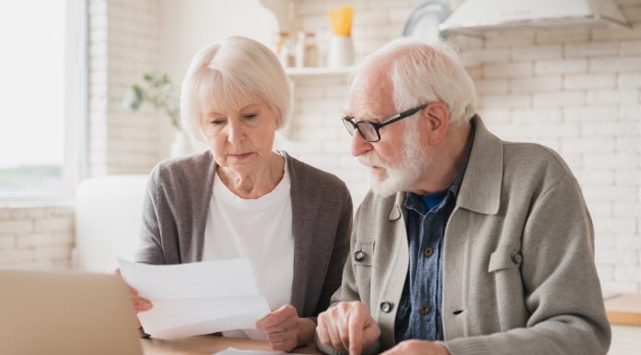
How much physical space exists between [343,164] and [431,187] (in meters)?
2.97

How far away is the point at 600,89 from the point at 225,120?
258 cm

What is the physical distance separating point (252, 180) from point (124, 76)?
3081 mm

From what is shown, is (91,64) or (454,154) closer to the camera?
(454,154)

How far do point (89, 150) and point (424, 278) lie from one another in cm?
363

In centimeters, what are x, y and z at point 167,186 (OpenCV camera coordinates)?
(-39, 2, 219)

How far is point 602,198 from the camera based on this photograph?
13.6 ft

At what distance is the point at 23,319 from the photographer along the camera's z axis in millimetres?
1302

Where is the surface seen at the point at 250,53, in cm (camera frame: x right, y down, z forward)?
(-18, -31, 215)

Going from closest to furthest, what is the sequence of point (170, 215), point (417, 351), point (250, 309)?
point (417, 351), point (250, 309), point (170, 215)

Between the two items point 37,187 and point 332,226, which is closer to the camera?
point 332,226

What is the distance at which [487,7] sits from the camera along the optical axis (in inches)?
155

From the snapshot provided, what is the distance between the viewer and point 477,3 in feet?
13.1

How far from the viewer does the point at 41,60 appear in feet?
15.8

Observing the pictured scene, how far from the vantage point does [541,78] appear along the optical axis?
4277mm

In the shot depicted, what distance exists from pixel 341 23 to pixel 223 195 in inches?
95.0

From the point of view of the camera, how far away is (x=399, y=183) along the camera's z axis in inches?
69.3

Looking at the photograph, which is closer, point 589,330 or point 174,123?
point 589,330

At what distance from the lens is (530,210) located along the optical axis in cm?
160

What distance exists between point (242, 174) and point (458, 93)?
705 millimetres

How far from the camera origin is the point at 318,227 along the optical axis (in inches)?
86.8

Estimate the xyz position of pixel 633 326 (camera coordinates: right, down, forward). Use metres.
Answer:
(1.05, 0.50, 2.87)

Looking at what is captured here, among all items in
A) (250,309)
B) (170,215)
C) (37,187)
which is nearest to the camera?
(250,309)
